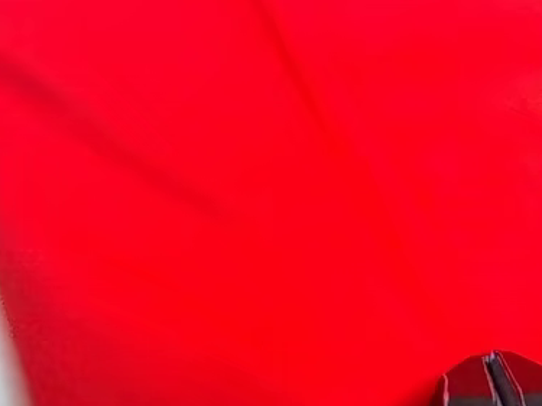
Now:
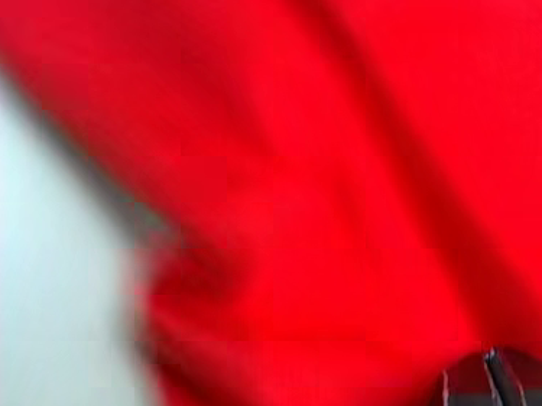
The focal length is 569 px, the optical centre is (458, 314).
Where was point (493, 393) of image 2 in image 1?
on the gripper
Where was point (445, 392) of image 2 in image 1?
on the gripper
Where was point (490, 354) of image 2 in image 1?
on the gripper
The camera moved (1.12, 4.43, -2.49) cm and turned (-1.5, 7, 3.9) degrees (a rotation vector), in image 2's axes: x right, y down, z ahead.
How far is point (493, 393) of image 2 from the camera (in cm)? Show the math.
Same point in image 1: it moves with the camera, so can't triangulate
Depth by eye ≈ 7.5 cm
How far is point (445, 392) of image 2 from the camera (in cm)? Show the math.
Same point in image 1: it moves with the camera, so can't triangulate
Depth by eye ≈ 7.5 cm
